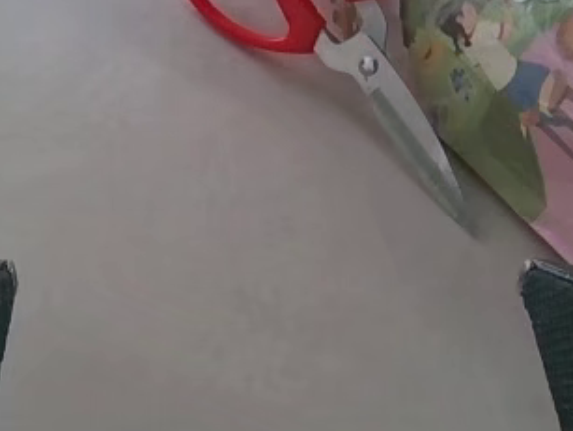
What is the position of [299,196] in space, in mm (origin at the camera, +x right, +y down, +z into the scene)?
(3, -6, 230)

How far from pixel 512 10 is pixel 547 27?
0.039ft

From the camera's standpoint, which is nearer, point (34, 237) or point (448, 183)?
point (34, 237)

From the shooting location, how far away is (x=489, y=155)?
23.9 cm

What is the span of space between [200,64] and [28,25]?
0.061m

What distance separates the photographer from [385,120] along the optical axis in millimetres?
250

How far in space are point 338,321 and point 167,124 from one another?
0.277ft

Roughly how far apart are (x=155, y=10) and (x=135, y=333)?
136mm

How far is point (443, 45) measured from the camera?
24.0cm

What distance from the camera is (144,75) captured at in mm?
247

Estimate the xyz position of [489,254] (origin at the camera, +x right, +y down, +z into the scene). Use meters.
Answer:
(0.062, 0.012, 0.235)

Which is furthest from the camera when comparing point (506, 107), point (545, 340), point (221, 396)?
point (506, 107)

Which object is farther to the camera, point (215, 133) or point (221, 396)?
point (215, 133)

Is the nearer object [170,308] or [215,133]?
[170,308]

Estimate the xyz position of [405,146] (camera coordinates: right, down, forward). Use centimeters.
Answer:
(3.8, -2.2, 24.8)

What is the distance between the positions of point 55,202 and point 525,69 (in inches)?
5.54

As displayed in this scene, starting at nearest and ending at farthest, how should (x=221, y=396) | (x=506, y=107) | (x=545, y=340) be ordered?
(x=545, y=340), (x=221, y=396), (x=506, y=107)

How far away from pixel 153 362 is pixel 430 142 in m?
0.119

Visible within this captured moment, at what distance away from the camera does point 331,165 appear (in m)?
0.242

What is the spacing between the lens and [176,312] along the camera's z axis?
0.628ft

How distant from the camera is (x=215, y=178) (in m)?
0.225

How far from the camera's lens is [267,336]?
0.194 m

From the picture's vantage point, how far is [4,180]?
0.671ft
